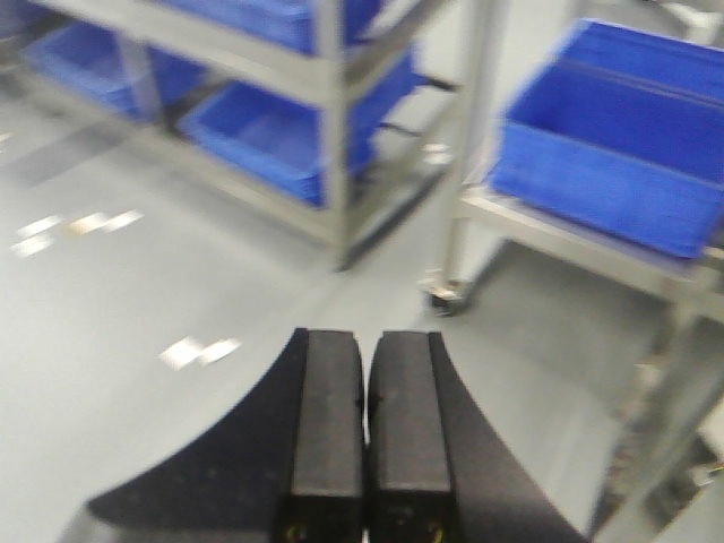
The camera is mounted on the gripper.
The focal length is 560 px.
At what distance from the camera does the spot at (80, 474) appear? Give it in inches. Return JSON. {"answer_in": 42.1}
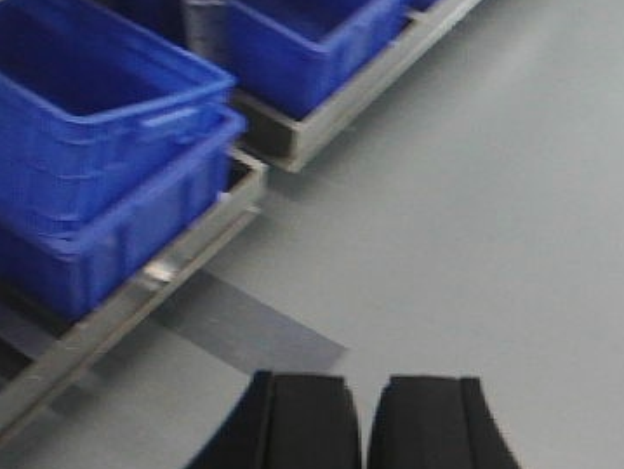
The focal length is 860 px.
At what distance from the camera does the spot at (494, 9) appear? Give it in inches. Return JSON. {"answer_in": 87.8}
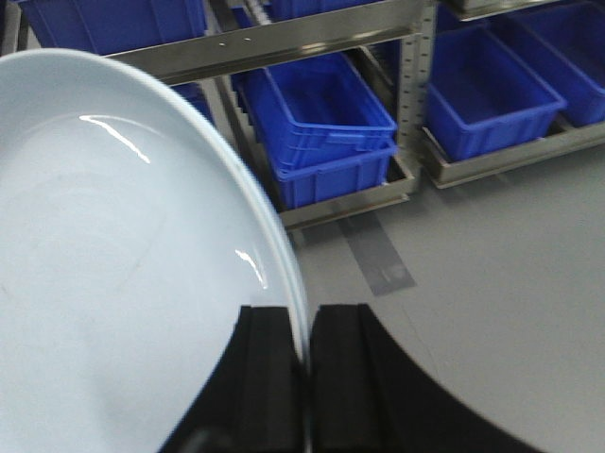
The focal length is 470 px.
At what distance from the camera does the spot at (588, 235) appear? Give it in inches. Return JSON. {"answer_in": 56.6}
